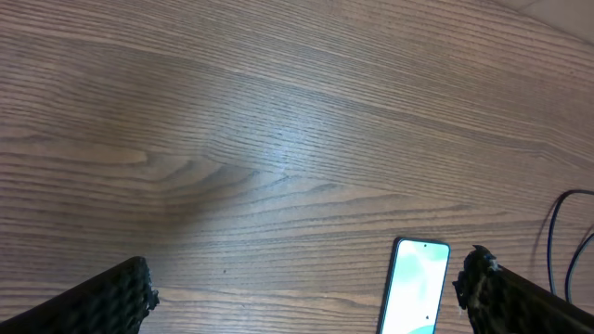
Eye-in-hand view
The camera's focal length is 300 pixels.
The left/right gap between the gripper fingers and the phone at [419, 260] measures 14.4 centimeters right.
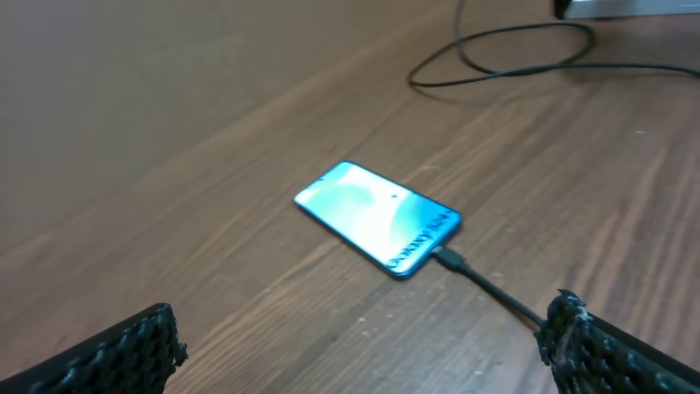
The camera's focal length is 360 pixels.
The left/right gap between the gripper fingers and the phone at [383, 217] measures 2.8 centimeters right.
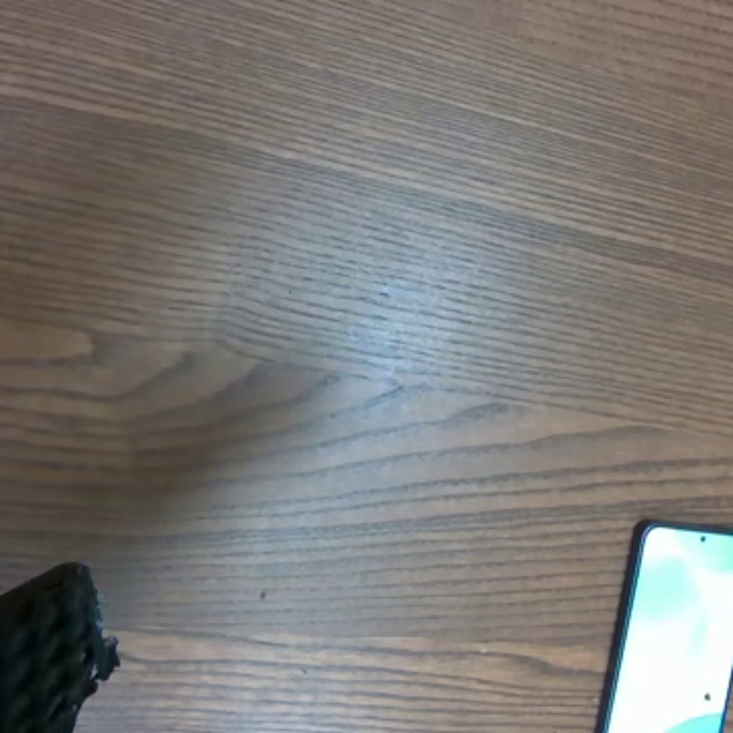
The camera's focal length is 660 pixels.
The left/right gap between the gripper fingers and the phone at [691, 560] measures 14.4 centimeters right.
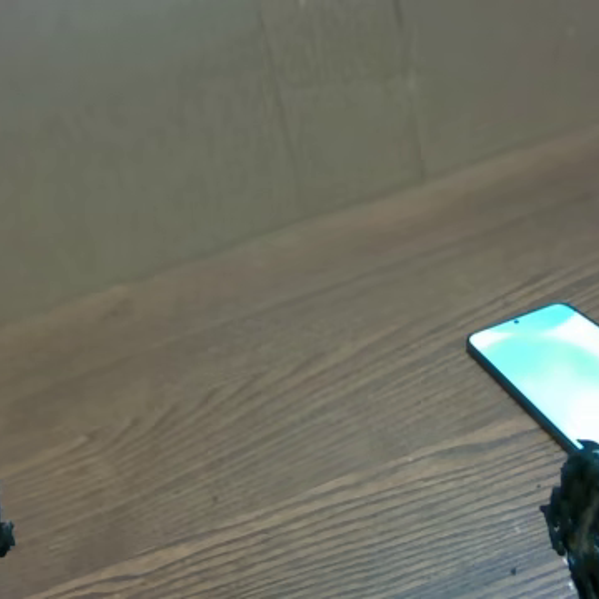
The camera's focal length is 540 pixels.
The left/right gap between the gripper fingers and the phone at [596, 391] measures 18.4 centimeters right.
